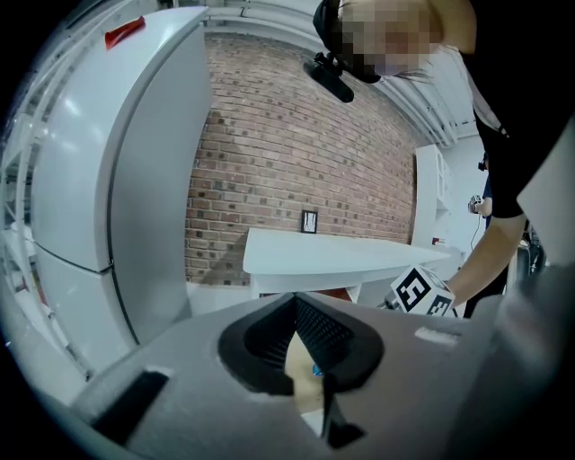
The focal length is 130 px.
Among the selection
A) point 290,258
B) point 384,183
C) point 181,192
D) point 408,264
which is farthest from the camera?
point 384,183

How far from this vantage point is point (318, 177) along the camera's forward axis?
90.5 centimetres

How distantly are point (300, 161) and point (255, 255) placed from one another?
0.76 m

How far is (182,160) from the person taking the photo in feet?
1.57

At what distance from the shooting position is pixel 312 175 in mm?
890

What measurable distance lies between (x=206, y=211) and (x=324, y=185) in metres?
0.79

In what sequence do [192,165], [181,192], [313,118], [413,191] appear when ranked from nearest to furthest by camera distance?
1. [181,192]
2. [192,165]
3. [313,118]
4. [413,191]

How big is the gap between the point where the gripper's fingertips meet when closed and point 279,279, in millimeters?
209

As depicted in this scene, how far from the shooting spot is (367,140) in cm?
101.9

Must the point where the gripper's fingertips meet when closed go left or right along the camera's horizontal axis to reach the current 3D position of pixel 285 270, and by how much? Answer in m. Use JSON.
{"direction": "left", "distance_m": 0.021}

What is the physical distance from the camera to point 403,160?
1.22 metres

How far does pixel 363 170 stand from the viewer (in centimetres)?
102.8

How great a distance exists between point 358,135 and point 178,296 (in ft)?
5.63

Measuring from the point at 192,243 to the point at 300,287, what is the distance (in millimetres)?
724

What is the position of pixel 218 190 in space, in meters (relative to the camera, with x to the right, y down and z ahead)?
(-0.427, -0.215, 0.719)

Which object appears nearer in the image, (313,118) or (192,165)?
(192,165)

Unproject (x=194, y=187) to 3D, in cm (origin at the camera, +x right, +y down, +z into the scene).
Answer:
(-56.6, -23.5, 67.1)

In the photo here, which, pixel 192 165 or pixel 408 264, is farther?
pixel 192 165

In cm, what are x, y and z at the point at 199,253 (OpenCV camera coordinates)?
(-56.3, 15.8, 71.9)

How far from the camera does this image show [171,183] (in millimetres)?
429

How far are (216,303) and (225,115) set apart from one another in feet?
4.04

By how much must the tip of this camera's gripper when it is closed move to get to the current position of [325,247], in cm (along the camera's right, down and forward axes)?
(11.9, 2.2, 39.3)

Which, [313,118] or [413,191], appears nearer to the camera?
[313,118]

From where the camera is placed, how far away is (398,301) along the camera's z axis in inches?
6.72

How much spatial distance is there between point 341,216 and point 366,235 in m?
0.33

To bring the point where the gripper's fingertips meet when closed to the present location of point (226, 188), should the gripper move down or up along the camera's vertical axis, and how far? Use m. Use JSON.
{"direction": "up", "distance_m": 0.285}

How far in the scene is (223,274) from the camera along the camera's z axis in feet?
2.55
